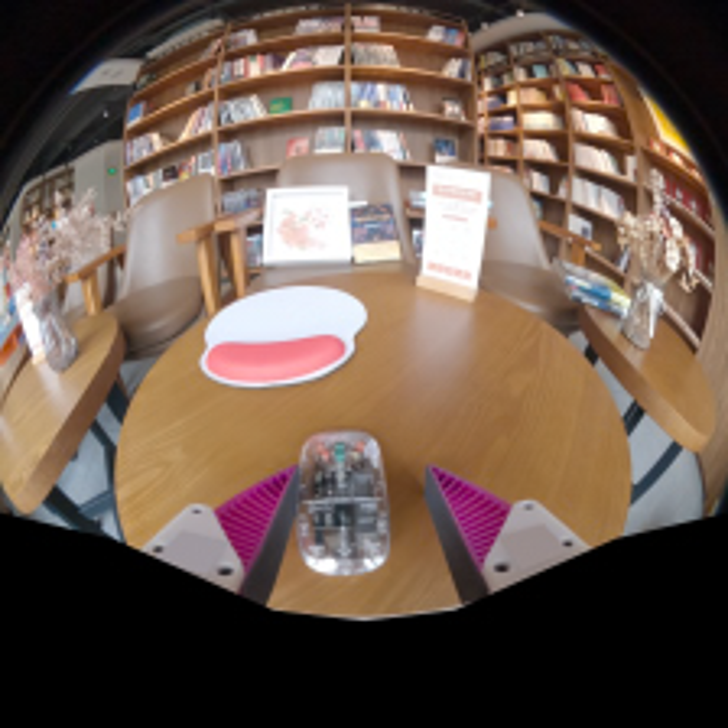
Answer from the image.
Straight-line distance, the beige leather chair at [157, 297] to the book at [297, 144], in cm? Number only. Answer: 159.1
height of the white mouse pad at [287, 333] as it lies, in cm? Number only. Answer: 2.0
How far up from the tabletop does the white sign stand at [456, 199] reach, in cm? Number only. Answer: 20.8
